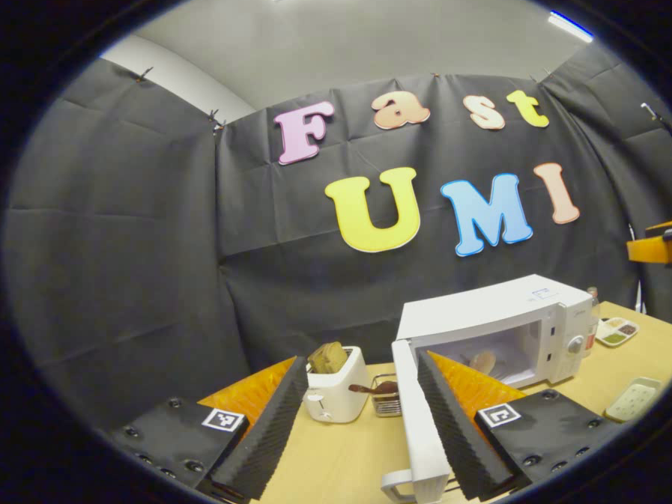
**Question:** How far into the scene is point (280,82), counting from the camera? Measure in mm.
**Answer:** 2069 mm.

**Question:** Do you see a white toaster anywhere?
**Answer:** Yep.

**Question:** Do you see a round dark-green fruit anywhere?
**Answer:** Nope.

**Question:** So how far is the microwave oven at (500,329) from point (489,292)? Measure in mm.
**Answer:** 231 mm.

